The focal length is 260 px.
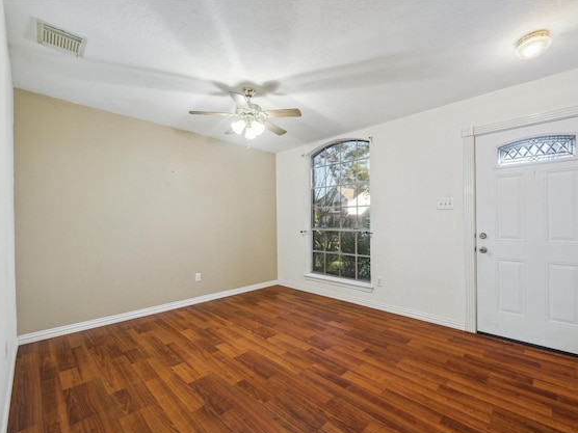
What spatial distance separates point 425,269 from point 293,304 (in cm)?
183

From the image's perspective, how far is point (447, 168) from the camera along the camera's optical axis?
283 centimetres

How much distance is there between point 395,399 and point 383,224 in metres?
2.13

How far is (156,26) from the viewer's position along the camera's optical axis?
70.5 inches

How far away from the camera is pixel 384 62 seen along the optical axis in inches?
82.9

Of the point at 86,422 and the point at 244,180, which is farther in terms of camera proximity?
the point at 244,180

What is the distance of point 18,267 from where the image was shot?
8.80ft

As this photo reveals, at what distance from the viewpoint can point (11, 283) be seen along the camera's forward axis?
2340 millimetres

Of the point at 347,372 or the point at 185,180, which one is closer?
the point at 347,372

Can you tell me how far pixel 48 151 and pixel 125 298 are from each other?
1.82 meters

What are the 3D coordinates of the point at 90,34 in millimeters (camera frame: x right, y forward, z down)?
(-1374, 1897, -1270)

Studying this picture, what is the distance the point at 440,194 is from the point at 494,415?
208cm

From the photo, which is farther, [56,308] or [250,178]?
[250,178]

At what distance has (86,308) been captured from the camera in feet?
9.96

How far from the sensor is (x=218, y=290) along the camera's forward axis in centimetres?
410

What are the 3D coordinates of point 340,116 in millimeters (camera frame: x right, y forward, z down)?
(662, 3236, -1261)

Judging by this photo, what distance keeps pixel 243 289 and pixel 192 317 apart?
3.82 ft

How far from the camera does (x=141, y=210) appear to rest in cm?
345

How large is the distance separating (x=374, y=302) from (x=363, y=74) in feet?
9.12

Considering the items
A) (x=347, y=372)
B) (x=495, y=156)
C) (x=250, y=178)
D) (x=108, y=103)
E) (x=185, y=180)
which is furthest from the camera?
(x=250, y=178)

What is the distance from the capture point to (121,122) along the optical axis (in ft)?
10.8

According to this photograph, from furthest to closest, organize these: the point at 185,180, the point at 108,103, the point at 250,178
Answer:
the point at 250,178 > the point at 185,180 > the point at 108,103

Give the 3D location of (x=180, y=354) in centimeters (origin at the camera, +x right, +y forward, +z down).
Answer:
(-98, 241, 127)
